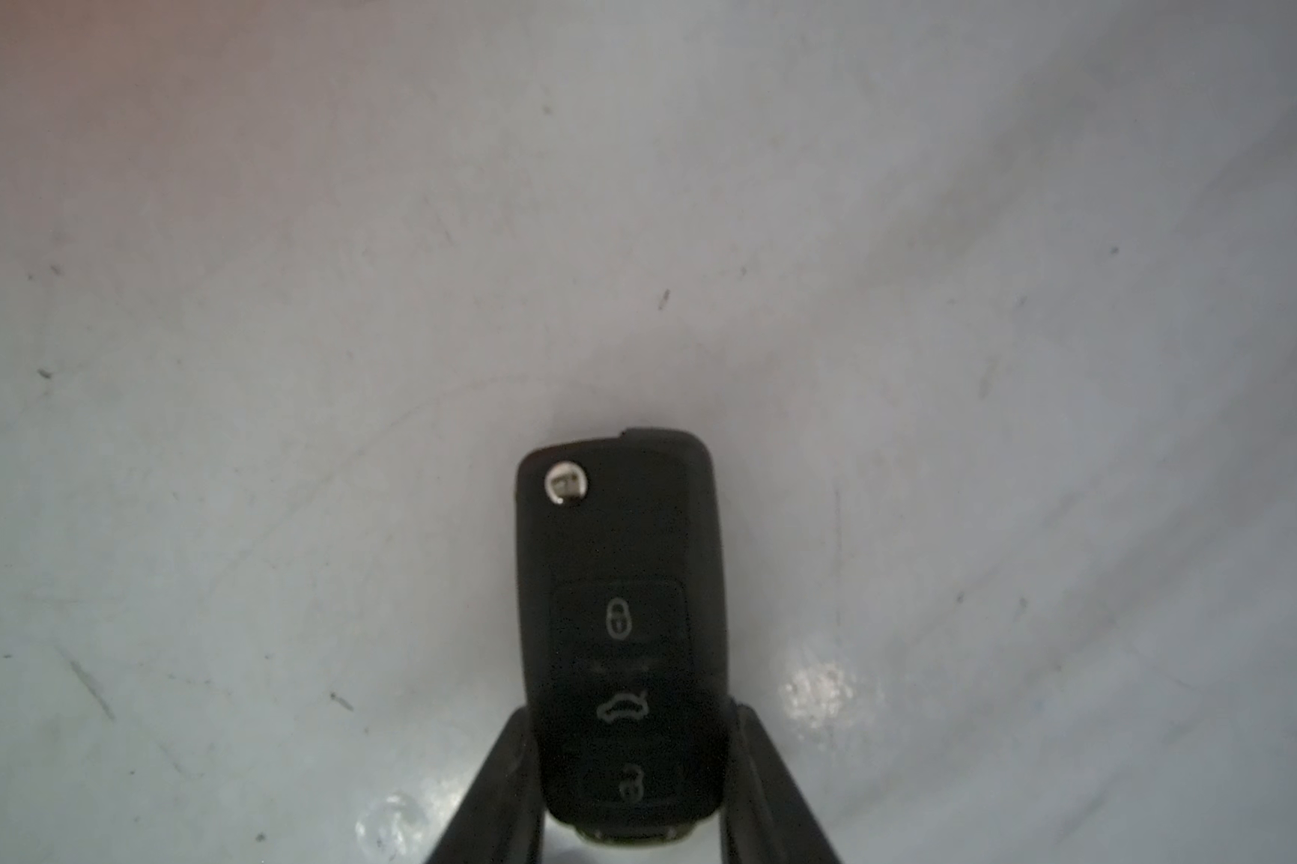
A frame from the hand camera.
the car key width estimate (mm)	33
the car key depth (mm)	80
